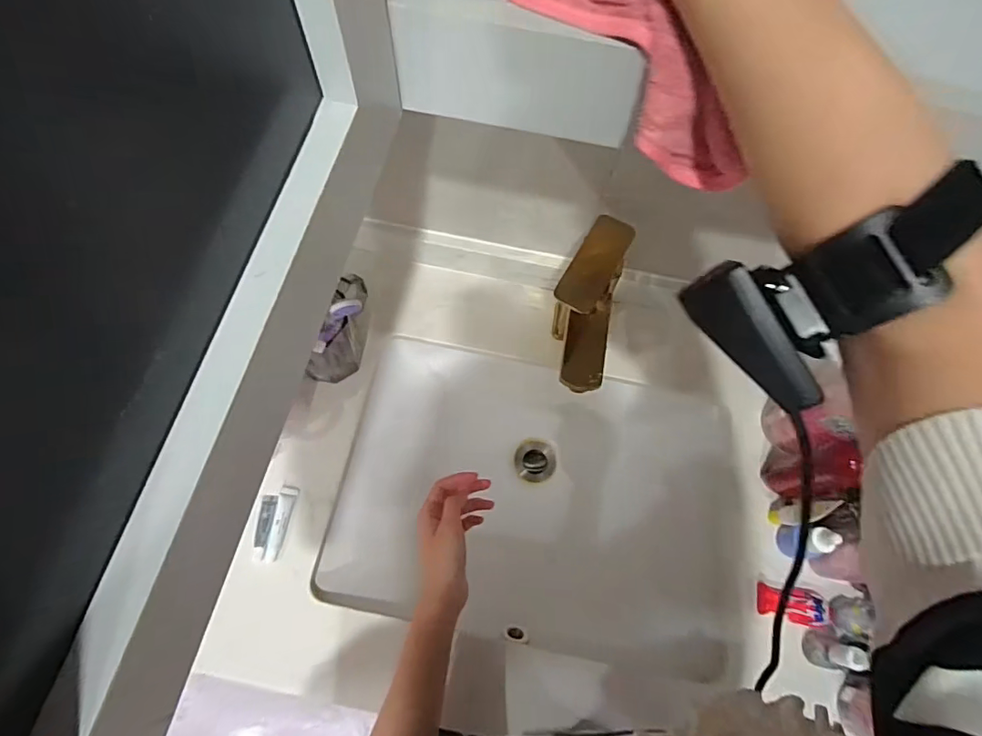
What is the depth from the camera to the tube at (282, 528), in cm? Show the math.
Opposite edges: (290, 486), (268, 563)
Actual size parallel to the image plane: about 8.3 cm
Size in pixels = sqrt((290 - 268)^2 + (563 - 486)^2) = 80 px
Focal length: about 510 px
Distance from the camera = focal length * actual size / size in pixels = 510 * 8.3 / 80 = 52.9 cm
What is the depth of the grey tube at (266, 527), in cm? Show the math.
Opposite edges: (271, 494), (255, 559)
Actual size parallel to the image plane: about 7.0 cm
Size in pixels = sqrt((271 - 255)^2 + (559 - 494)^2) = 67 px
Distance from the camera = focal length * actual size / size in pixels = 510 * 7.0 / 67 = 53.3 cm
